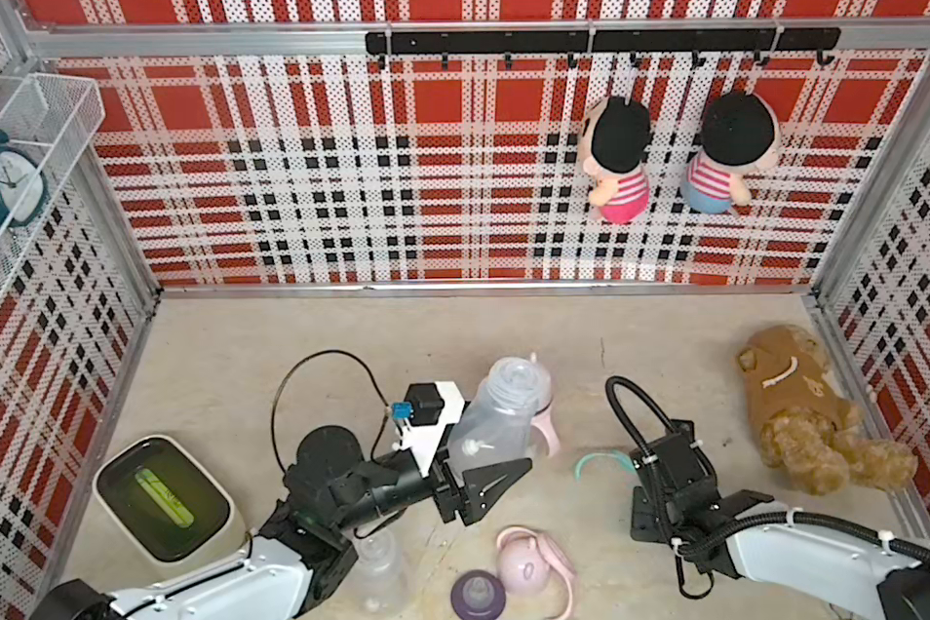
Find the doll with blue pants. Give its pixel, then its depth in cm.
(741, 132), 93.9 cm
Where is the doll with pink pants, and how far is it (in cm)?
(614, 142), 96.0 cm
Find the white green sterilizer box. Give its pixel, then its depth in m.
(169, 507), 0.916 m
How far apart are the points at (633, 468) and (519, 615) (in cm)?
25.1
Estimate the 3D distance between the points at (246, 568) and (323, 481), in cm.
9.2
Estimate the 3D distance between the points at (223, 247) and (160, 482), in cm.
46.1
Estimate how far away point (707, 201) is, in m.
1.03
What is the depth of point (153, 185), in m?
1.11
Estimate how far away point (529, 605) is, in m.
0.88
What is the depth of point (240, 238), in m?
1.21
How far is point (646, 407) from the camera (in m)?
0.84
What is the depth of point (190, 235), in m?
1.20
